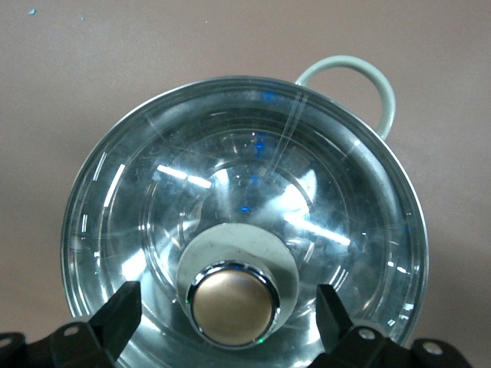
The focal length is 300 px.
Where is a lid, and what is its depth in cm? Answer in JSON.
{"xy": [238, 187], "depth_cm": 21.3}
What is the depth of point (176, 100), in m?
0.188
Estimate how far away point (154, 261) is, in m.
0.220
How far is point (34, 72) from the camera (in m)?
0.324
